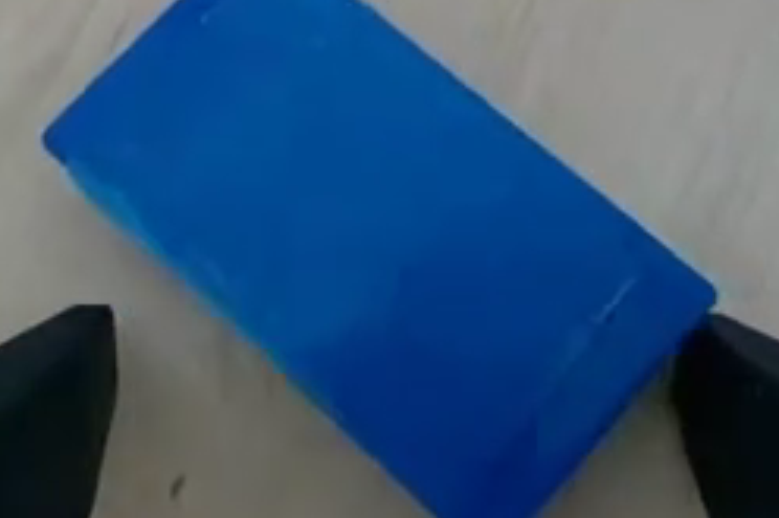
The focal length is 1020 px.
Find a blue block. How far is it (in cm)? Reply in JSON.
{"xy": [463, 302], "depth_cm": 9.5}
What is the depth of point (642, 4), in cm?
12.0
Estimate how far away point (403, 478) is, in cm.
9.2
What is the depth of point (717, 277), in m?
0.11
